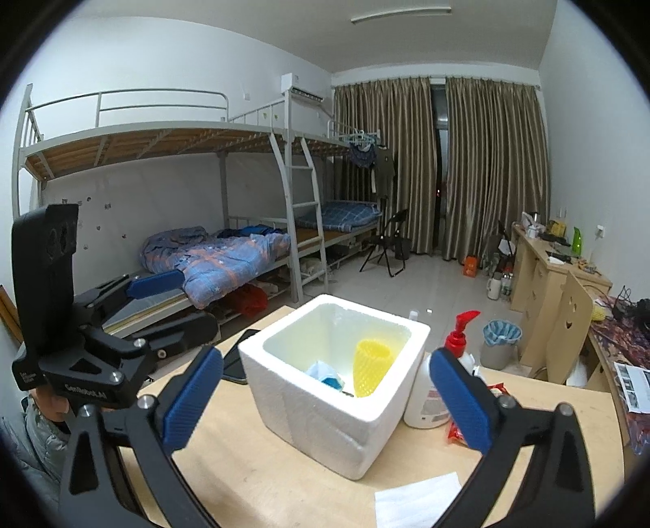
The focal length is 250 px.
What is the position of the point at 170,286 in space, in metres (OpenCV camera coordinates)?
(-0.142, 0.009, 0.196)

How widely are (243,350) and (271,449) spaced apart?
0.17 meters

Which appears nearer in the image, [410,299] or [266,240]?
[266,240]

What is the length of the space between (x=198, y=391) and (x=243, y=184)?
286.2cm

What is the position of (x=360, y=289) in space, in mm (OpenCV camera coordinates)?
(349, 130, 2477)

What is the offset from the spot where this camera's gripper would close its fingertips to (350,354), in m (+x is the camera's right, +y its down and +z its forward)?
(0.039, 0.085, 0.248)

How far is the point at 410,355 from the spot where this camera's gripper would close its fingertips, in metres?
0.16

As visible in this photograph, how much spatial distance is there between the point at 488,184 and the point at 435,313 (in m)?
2.07

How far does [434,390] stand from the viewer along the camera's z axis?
273 millimetres

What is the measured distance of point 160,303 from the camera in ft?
4.02

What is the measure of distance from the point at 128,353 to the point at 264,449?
28.7 cm

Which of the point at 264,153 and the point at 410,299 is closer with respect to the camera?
the point at 410,299

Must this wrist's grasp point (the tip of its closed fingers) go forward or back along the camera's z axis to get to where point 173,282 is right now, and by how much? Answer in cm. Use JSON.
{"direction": "forward", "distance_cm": 6.9}

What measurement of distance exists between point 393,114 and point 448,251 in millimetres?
2168

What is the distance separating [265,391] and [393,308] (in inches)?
77.21

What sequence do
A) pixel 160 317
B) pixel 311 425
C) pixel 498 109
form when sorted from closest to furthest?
pixel 311 425 → pixel 160 317 → pixel 498 109

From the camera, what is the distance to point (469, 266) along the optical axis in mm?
2723

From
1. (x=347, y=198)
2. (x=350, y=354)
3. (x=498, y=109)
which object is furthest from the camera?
(x=347, y=198)

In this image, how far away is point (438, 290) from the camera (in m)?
2.40

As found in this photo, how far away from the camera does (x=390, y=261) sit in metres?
3.24

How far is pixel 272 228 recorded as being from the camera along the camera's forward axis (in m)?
2.05

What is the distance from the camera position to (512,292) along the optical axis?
1973 mm

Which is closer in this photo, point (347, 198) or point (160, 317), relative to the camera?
point (160, 317)

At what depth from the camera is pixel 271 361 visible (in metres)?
0.25

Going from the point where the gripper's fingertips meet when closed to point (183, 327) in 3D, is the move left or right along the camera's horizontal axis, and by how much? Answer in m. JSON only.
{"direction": "left", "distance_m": 0.077}

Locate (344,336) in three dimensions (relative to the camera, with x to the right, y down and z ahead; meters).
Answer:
(0.030, 0.092, 0.375)

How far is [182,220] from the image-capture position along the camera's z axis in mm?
2075
